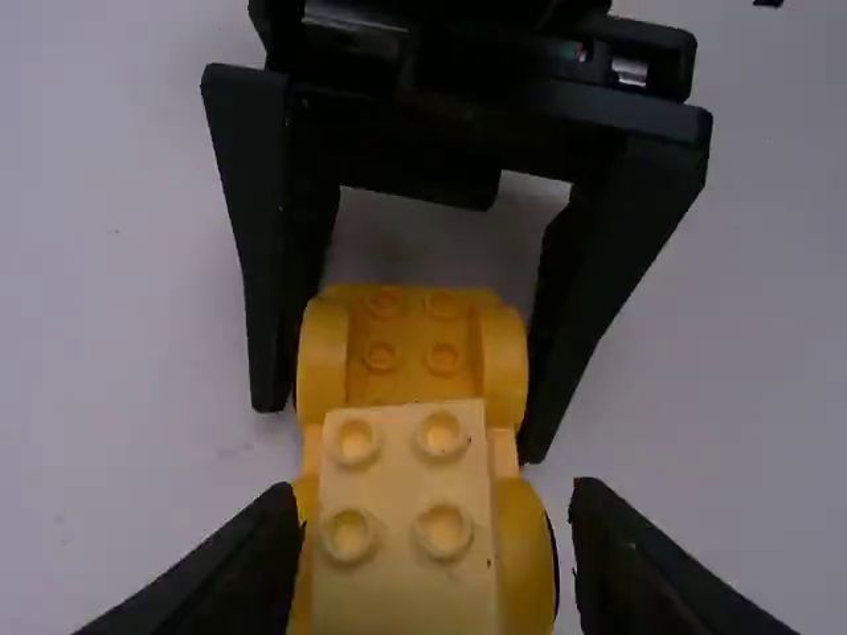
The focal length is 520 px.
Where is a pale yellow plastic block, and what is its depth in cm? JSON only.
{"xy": [401, 536], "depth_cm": 8.9}
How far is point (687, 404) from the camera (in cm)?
15.9
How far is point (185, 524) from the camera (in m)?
0.13
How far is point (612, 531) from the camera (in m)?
0.07
